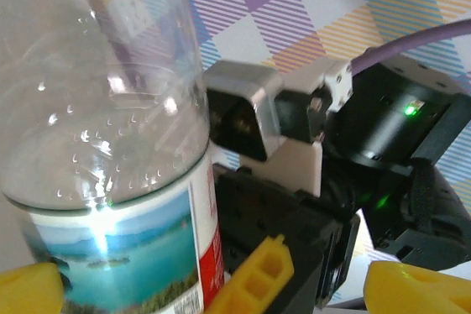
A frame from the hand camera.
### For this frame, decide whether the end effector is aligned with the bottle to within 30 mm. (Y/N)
N

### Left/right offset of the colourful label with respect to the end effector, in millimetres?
19 mm to the left

